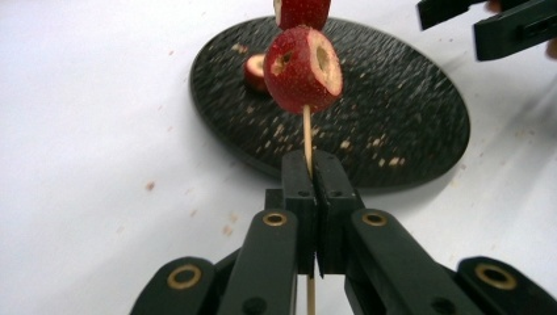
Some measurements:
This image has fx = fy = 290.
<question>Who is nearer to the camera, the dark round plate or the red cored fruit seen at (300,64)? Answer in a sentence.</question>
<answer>The closer one is the red cored fruit.</answer>
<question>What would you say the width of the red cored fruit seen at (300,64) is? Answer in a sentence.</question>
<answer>I'd put it at 2.4cm.</answer>
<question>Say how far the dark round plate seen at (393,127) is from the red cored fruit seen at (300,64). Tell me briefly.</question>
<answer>Approximately 14.6cm.</answer>
